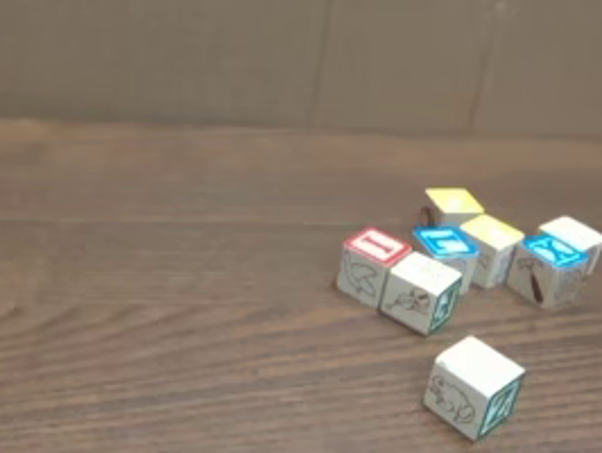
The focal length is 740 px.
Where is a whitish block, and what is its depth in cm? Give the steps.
Location: (474, 386)
Opposite edges: (434, 362), (510, 412)
Apparent size = √((510 - 434)² + (412 - 362)²) = 91 px
Real size ≈ 4.3 cm
Distance = focal length × real size / apparent size = 740 × 4.3 / 91 = 35.0 cm
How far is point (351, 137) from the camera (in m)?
0.628
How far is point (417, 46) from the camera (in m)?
0.616
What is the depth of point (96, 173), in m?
0.533
